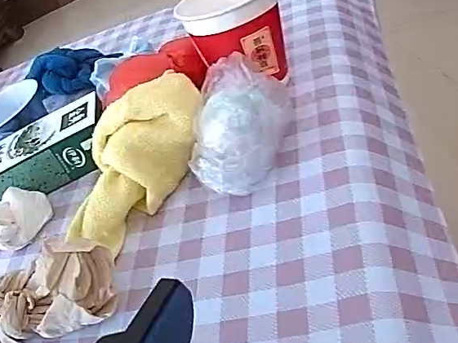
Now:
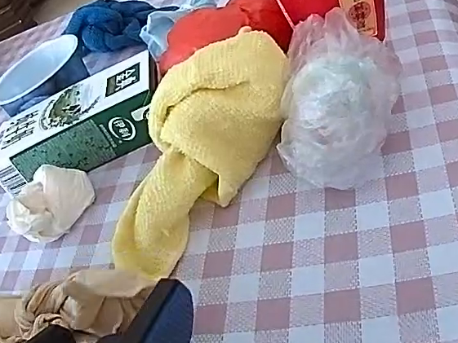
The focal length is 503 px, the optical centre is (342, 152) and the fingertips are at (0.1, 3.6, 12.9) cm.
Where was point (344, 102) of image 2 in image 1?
[236, 125]
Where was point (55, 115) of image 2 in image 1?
[20, 147]
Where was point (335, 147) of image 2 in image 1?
[229, 160]
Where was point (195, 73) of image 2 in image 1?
[126, 108]
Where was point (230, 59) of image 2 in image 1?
[153, 96]
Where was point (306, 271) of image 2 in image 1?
[211, 259]
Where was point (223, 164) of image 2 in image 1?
[150, 180]
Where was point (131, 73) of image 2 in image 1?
[80, 111]
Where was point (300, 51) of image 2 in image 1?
[209, 88]
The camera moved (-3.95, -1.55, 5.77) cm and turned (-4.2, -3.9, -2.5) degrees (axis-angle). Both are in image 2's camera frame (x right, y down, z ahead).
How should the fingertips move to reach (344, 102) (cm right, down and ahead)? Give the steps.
Same point in image 1: (236, 125)
Lens distortion: small
With the camera's turn undone = (236, 125) rotated by (4.2, 3.9, 2.5) degrees = (273, 85)
Parallax in x = 273 - 344 = -71 px
Pixels from centre = 273 - 342 = -69 px
Depth = (focal length * move right - pixels from centre * move ahead) / parallax = (503 * (-3.95) - (-69) * 5.77) / (-71) = (-1986.85 - (-398.13)) / (-71) = -1588.72 / (-71) = 22.4 cm
Right of the camera = (x - centre x) * depth / focal length = (344 - 342) * 22.4 / 503 = 0.1 cm
Down from the camera = (y - centre y) * depth / focal length = (102 - 152) * 22.4 / 503 = -2.2 cm
From the fingertips = (right, down, depth) - fingertips = (0.1, -2.2, 22.4) - (0.1, 3.6, 12.9) = (0.0, -5.8, 9.5) cm
Is that point where the fingertips would close? no
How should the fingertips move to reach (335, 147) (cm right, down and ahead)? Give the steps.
Same point in image 1: (229, 160)
Lens distortion: small
With the camera's turn undone = (229, 160) rotated by (4.2, 3.9, 2.5) degrees = (265, 119)
Parallax in x = 265 - 335 = -70 px
Pixels from centre = 265 - 342 = -77 px
Depth = (focal length * move right - pixels from centre * move ahead) / parallax = (503 * (-3.95) - (-77) * 5.77) / (-70) = (-1986.85 - (-444.29)) / (-70) = -1542.56 / (-70) = 22.0 cm
Right of the camera = (x - centre x) * depth / focal length = (335 - 342) * 22.0 / 503 = -0.3 cm
Down from the camera = (y - centre y) * depth / focal length = (147 - 152) * 22.0 / 503 = -0.2 cm
From the fingertips = (right, down, depth) - fingertips = (-0.3, -0.2, 22.0) - (0.1, 3.6, 12.9) = (-0.4, -3.8, 9.1) cm
Is that point where the fingertips would close? no
